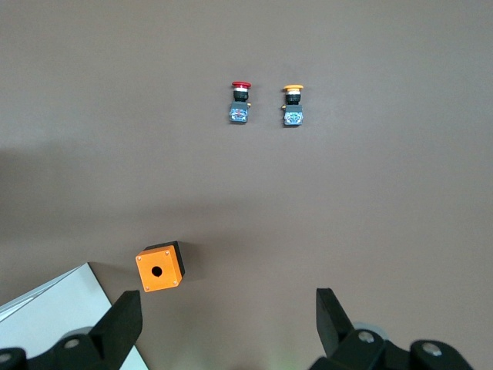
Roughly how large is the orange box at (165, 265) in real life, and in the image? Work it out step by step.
Real size ≈ 8.7 cm
Opposite edges: (139, 272), (182, 261)
Apparent size = sqrt((182 - 139)^2 + (272 - 261)^2) = 44 px
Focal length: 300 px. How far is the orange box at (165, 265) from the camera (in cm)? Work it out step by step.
Distance from the camera = focal length * real size / apparent size = 300 * 8.7 / 44 = 59.3 cm
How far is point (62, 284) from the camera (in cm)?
56.1
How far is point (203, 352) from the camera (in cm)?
68.8
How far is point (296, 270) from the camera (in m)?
0.655
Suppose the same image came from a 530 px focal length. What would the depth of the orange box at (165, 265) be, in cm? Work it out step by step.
Distance from the camera = focal length * real size / apparent size = 530 * 8.7 / 44 = 104.8 cm
